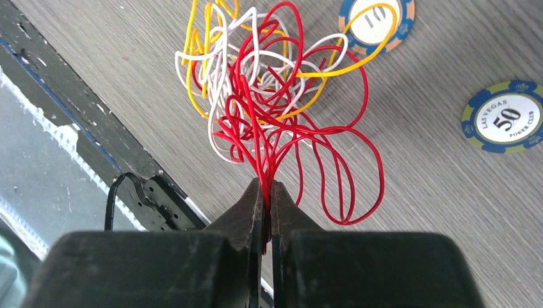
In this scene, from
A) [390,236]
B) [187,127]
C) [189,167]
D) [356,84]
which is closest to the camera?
[390,236]

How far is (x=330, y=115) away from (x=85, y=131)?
297mm

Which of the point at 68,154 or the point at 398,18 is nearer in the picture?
the point at 398,18

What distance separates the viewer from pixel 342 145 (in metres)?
0.196

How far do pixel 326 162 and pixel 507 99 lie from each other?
4.34 inches

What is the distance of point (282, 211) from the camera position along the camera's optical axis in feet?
0.321

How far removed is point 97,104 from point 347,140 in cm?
26.9

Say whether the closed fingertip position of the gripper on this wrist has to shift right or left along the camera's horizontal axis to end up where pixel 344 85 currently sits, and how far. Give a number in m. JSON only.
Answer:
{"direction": "right", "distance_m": 0.049}

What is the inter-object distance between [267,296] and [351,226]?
152 millimetres

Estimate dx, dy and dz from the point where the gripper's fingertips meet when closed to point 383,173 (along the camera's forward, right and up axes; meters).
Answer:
(0.043, 0.080, 0.004)

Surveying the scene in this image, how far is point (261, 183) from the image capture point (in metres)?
0.124

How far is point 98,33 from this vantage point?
254mm

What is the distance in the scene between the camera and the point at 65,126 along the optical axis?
344mm

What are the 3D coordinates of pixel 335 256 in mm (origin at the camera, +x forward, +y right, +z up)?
(33, 7, -12)

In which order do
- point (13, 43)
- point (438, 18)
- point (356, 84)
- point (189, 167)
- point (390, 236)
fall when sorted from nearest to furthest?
point (390, 236) → point (438, 18) → point (356, 84) → point (189, 167) → point (13, 43)

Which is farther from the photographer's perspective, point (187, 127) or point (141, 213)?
point (141, 213)

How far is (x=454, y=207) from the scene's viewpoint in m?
0.181

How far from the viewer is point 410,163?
181 millimetres

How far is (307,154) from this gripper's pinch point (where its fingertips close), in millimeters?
71

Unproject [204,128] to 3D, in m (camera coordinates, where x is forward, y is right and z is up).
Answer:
(0.246, -0.061, 0.024)

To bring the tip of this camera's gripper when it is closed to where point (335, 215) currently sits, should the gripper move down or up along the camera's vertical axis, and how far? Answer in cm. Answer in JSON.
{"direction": "down", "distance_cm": 3.2}

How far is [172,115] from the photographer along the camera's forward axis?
257 mm

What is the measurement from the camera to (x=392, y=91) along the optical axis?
0.550 feet

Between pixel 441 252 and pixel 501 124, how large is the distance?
158mm

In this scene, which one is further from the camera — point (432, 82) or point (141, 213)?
point (141, 213)

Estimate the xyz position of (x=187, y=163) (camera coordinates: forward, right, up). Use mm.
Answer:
(275, -85, -8)

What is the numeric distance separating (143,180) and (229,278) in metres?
0.312
